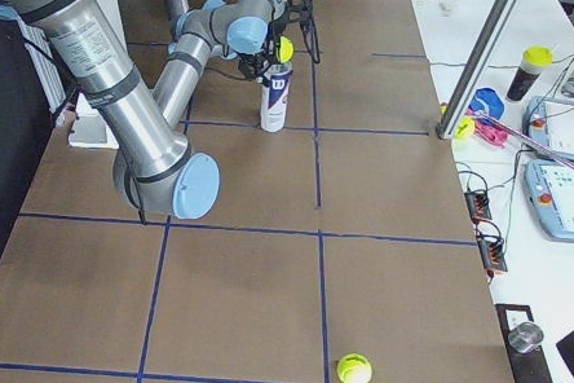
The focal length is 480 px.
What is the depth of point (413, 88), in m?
1.583
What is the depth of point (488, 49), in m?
1.183
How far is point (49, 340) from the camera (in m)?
1.069
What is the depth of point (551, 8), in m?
2.062
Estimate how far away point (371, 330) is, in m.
1.085
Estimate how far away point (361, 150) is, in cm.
141.5
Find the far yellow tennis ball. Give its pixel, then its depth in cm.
(354, 370), 97.1 cm
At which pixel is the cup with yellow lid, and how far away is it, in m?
(534, 58), 1.557 m
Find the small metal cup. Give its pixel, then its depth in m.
(524, 337), 1.085 m
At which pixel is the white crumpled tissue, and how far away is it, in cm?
(447, 1), 203.7 cm
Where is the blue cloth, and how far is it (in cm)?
(486, 100), 168.6 cm
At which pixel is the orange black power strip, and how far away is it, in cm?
(493, 255), 128.0 cm
